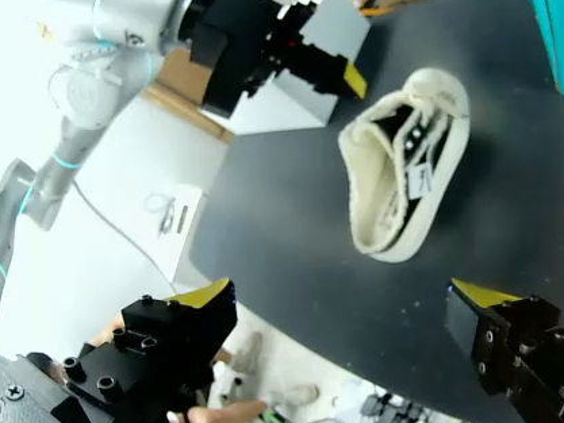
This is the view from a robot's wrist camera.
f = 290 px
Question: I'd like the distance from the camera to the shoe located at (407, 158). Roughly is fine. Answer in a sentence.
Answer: The photo places the shoe located at (407, 158) at a depth of 26 cm.

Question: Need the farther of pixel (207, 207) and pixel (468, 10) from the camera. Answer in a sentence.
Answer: In this photo, of pixel (207, 207) and pixel (468, 10), the more distant one is pixel (207, 207).

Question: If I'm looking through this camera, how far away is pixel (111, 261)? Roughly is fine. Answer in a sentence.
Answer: The photo places pixel (111, 261) at a depth of 138 cm.

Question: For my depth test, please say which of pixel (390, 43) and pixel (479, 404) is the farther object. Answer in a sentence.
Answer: Of the pair pixel (390, 43) and pixel (479, 404), the one farther out is pixel (390, 43).

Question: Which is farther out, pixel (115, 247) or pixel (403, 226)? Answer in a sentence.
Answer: Depth comparison of pixel (115, 247) and pixel (403, 226): the farther is pixel (115, 247).

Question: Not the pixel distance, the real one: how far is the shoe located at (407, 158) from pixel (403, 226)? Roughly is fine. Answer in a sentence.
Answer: distance from the shoe located at (407, 158) to pixel (403, 226) is roughly 7 cm

